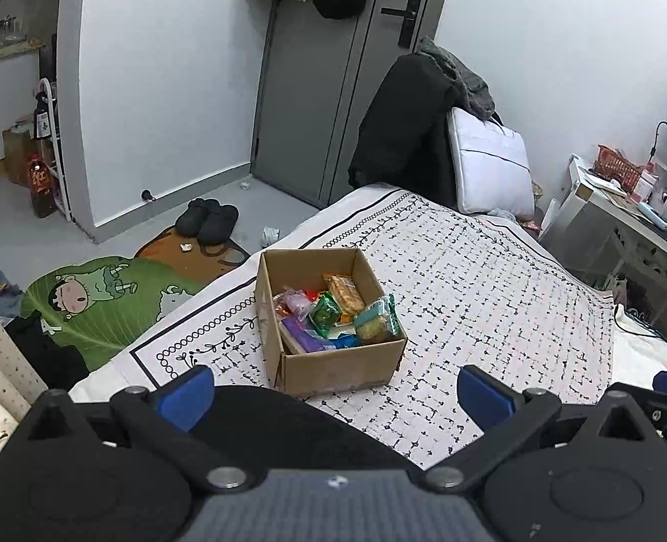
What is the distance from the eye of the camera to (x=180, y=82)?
1255mm

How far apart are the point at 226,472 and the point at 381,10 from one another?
60.58 inches

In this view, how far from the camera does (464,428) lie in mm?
443

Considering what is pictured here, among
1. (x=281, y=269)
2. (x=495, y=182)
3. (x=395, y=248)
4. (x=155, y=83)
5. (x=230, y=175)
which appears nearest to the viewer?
(x=281, y=269)

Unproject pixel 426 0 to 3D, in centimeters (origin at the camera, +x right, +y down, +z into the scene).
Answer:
(33.7, -99.6, 107.3)

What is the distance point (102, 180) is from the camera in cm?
118.2

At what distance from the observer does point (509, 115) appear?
3.667 ft

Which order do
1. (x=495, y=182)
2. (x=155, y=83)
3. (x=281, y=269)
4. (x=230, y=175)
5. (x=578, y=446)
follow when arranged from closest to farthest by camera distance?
(x=578, y=446)
(x=281, y=269)
(x=495, y=182)
(x=155, y=83)
(x=230, y=175)

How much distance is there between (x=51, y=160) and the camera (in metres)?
1.186

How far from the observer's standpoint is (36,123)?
106.2 cm

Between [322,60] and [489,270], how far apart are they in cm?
118.7

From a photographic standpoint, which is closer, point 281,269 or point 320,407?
point 320,407

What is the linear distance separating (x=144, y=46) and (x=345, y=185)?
1.043 meters

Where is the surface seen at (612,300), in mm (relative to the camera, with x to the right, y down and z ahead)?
(688, 68, 730)

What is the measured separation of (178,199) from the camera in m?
1.542

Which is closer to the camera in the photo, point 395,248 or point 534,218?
point 395,248

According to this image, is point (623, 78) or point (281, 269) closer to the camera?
point (281, 269)

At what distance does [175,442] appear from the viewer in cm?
6.9

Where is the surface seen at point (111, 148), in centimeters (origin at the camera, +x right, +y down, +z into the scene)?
(-81.9, -45.7, 114.8)

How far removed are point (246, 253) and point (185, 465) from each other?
1.373 meters

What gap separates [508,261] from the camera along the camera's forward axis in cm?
79.3

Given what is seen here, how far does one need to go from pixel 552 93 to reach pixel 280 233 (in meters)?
1.194

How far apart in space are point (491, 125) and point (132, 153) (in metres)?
1.271
